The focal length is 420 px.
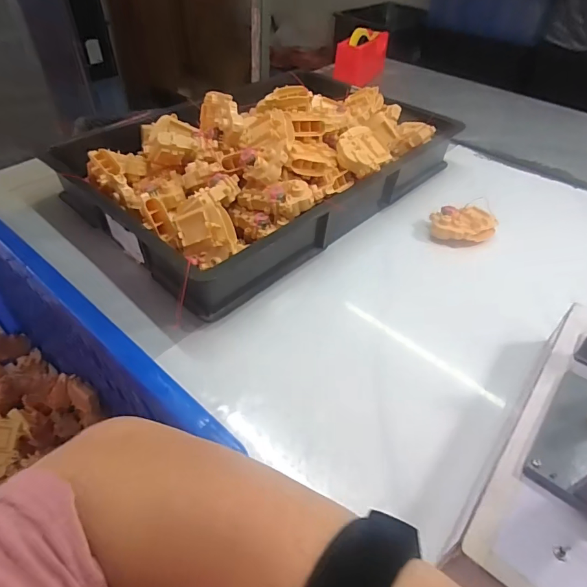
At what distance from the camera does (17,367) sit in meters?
0.85

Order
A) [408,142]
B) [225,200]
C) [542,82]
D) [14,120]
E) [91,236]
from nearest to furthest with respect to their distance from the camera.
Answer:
[225,200], [91,236], [408,142], [14,120], [542,82]

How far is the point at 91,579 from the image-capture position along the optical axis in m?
0.14

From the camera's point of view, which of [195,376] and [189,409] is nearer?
[189,409]

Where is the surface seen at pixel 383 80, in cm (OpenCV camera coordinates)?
(24.8, -58.8, 115.1)

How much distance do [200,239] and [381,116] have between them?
37.9 centimetres

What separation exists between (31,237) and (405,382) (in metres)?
0.54

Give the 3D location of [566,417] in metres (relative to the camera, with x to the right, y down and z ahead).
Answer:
(0.236, 0.107, 0.360)

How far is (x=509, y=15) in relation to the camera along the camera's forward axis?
1.86m

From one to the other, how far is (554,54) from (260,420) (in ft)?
7.13

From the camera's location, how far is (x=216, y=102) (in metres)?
0.60

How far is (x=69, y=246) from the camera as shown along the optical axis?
59.0 centimetres

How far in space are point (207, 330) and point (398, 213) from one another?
0.39m

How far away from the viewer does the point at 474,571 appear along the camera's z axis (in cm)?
28.0

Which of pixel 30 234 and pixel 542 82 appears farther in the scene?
pixel 542 82

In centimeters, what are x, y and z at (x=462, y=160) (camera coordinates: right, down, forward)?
(33.6, -26.4, 82.5)

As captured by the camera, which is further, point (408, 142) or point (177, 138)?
point (408, 142)

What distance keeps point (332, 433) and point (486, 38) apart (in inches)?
87.34

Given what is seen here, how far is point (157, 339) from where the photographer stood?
47.6cm

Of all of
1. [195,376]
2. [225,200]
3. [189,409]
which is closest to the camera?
[189,409]

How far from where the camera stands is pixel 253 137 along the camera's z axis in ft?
1.83

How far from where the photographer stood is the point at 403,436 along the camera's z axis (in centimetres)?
41.7

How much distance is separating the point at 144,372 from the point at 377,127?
1.664ft
